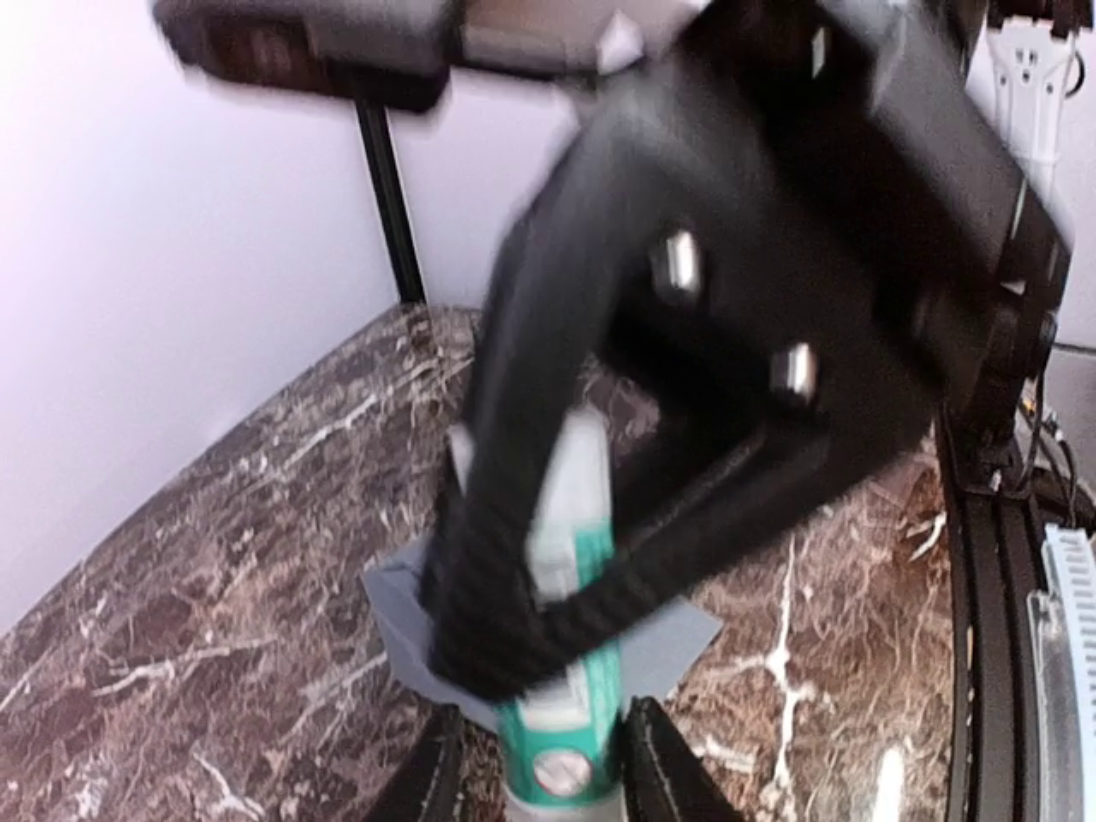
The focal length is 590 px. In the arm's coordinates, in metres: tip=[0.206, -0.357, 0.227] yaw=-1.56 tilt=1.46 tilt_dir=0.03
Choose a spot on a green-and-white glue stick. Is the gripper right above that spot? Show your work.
Green-and-white glue stick: at (557, 735)
Going straight down, the gripper lands at: (548, 724)
Offset right in the picture: about 0.002 m
Offset up in the picture: about -0.002 m
Picture right, in the arm's axes = (cos(yaw), sin(yaw)) = (cos(-1.56), sin(-1.56)) = (0.011, -1.000)
Picture up, in the arm's axes = (-sin(yaw), cos(yaw)) = (1.000, 0.011)
Move = offset right * picture right + offset up * picture up = 0.002 * (0.011, -1.000) + (-0.002) * (1.000, 0.011) = (-0.002, -0.002) m
Goal = tip + move = (0.206, -0.357) + (-0.002, -0.002) = (0.204, -0.359) m
Distance to move = sqrt((-0.002)^2 + (-0.002)^2) = 0.003 m
Lined up (within 0.02 m)? 0.003 < 0.02, so yes
